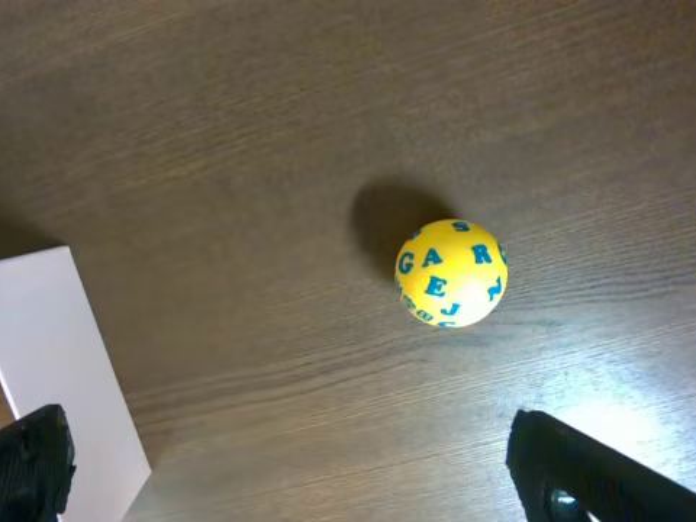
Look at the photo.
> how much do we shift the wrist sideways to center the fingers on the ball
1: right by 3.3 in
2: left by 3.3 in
1: right by 3.3 in
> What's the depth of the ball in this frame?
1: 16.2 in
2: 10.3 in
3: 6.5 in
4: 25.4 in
2: 10.3 in
